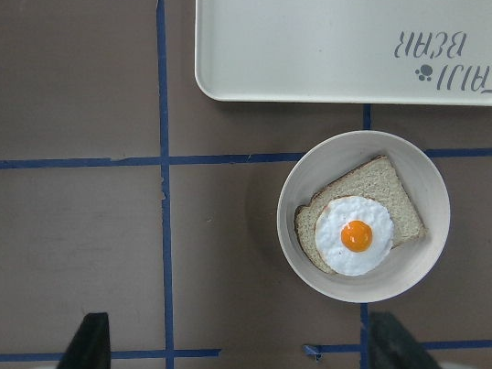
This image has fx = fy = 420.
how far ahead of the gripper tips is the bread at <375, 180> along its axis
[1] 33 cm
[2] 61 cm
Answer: [1]
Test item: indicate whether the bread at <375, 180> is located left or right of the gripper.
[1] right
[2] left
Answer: [1]
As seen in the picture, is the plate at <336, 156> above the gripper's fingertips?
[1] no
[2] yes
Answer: [2]
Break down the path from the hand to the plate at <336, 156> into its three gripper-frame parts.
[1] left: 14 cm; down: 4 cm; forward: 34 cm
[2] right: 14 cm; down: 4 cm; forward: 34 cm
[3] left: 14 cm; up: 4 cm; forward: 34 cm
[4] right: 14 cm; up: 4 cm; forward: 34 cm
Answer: [4]
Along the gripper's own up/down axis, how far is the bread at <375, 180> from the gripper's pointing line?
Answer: up: 1 cm
